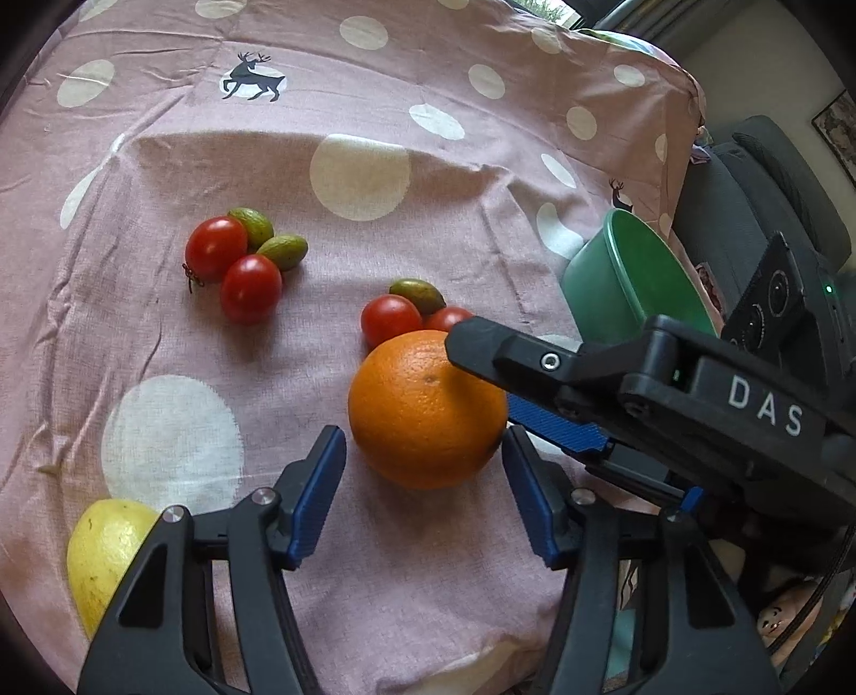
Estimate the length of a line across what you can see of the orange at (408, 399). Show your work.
Real size ≈ 5.8 cm
Endpoints: (367, 357), (478, 471)
Size in pixels = √((478 − 367)² + (471 − 357)²) = 159 px
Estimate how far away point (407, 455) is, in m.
0.104
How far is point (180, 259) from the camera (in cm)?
12.5
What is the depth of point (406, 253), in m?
0.193
